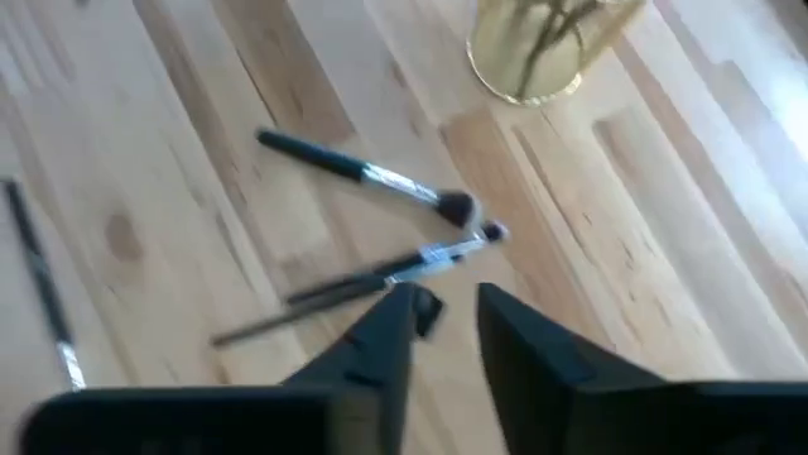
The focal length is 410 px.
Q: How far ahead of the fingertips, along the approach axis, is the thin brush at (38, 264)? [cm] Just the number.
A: 11.4
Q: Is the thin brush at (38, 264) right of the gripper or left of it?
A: left
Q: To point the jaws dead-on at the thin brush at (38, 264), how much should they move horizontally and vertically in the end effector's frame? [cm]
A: left: 22.5, down: 4.6
